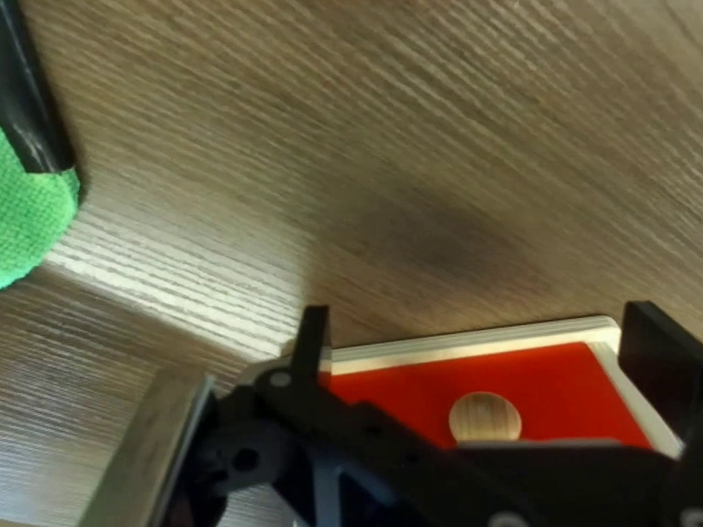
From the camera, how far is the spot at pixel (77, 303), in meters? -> I'd say 0.217m.
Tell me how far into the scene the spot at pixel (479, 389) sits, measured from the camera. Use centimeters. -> Maybe 20.1cm.
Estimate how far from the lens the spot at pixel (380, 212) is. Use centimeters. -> Its depth is about 19.9cm.
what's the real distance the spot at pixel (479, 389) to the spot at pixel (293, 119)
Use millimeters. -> It comes to 119mm.
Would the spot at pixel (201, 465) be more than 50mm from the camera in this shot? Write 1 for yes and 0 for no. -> 1
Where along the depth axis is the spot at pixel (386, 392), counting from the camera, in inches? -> About 8.1in from the camera.
